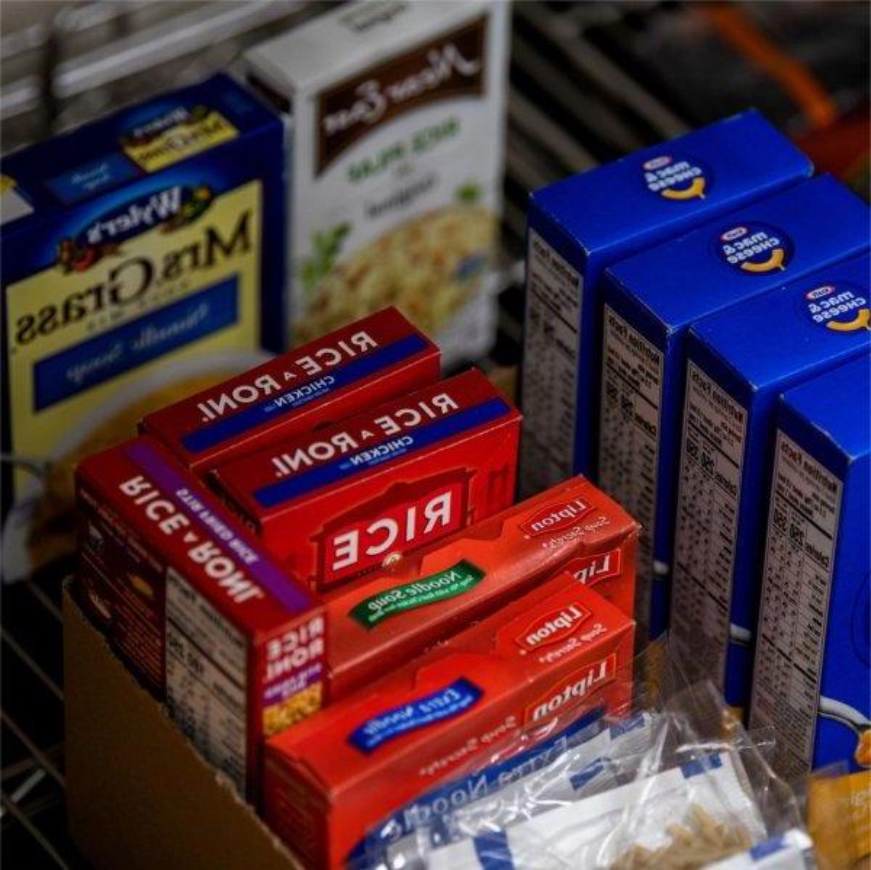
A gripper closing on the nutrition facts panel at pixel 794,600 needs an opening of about 0.03 meters.
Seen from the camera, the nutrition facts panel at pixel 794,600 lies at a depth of 1.39 meters.
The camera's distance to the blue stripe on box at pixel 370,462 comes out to 1.34 meters.
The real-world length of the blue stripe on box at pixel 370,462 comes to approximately 0.11 meters.
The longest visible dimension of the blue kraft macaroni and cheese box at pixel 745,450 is 0.17 meters.
